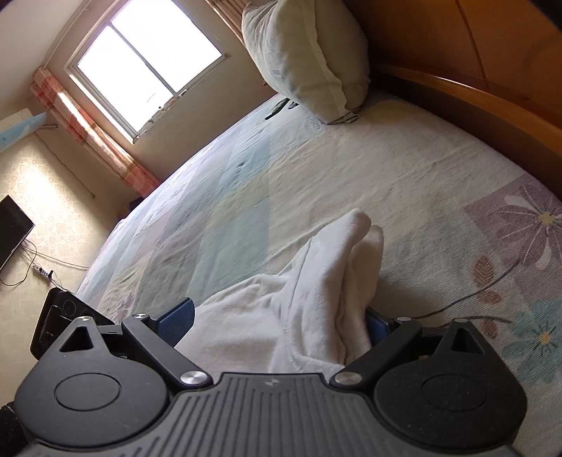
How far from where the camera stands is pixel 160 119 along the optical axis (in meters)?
2.285

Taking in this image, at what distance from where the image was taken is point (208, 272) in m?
0.431

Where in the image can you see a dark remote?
(277, 107)

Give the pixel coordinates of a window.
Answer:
(141,66)

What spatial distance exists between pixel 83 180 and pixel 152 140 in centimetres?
96.8

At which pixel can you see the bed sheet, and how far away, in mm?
[246,197], 536 mm

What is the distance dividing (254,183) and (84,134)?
2.741m

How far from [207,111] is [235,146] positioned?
5.417 feet

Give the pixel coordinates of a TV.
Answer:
[11, 232]

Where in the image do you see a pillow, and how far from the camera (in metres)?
(309, 59), 0.412 metres

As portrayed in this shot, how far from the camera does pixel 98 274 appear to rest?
3.706 ft

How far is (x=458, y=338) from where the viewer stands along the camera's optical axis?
7.1 centimetres

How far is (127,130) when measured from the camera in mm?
2402

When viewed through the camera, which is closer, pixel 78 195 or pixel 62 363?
pixel 62 363

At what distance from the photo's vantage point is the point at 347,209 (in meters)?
0.309

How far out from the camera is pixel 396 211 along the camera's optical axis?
0.839 feet

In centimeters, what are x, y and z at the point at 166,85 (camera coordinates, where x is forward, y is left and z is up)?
(213.4, 105.5, 156.1)

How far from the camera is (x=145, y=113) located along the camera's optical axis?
2325 mm

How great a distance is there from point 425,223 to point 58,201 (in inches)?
117.09

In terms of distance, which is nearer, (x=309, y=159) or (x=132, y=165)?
(x=309, y=159)

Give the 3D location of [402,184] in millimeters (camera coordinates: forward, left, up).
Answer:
(275, -153, 67)

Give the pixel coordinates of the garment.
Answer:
(315, 288)

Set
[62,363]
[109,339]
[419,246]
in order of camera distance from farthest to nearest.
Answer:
[419,246]
[109,339]
[62,363]
